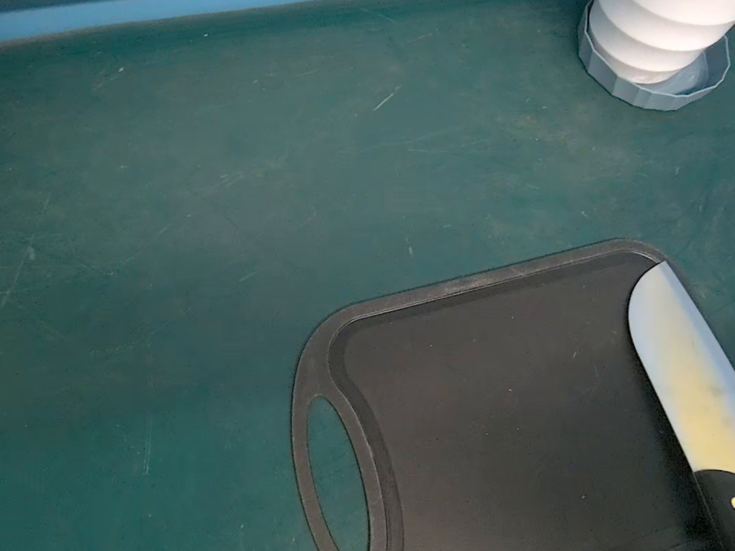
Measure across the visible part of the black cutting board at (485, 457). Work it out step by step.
Real span ≈ 24.6 cm
Edges: (302, 503), (663, 413)
Span in the image = √((663 - 302)² + (503 - 413)²) = 372 px
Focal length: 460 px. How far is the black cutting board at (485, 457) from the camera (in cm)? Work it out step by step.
Depth = focal length · real span / span in the image = 460 · 24.6 / 372 = 30.4 cm
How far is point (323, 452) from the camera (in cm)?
28.5
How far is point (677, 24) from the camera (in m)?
0.34
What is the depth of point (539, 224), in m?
0.35
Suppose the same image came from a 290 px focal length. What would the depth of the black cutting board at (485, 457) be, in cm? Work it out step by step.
Depth = focal length · real span / span in the image = 290 · 24.6 / 372 = 19.2 cm
